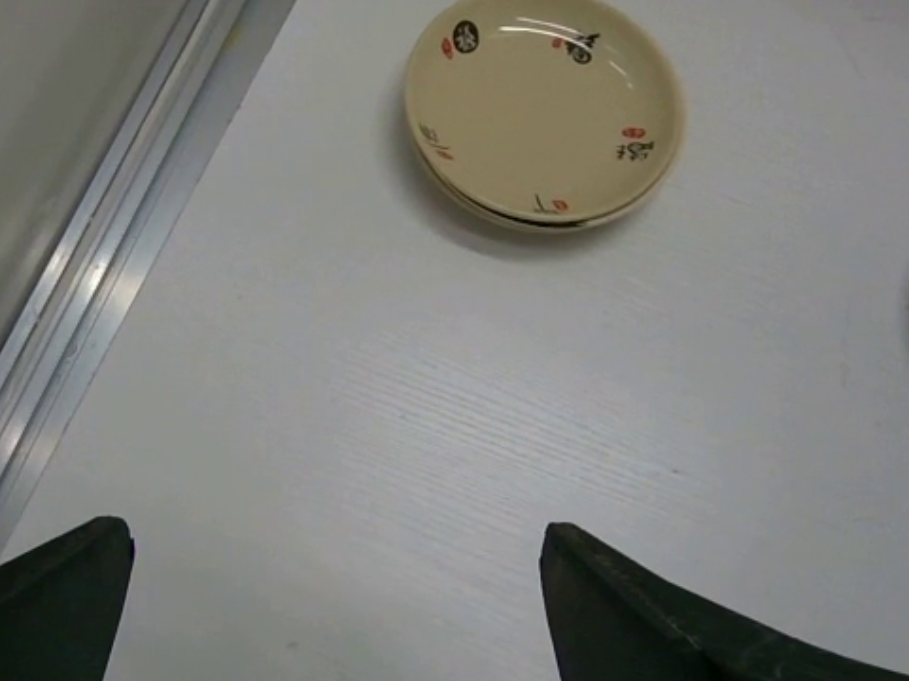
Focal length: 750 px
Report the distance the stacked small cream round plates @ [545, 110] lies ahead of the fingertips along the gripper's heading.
34.4 centimetres
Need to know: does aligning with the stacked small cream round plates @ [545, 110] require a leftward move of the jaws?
no
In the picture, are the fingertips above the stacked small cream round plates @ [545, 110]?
no
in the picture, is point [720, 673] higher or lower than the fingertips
lower
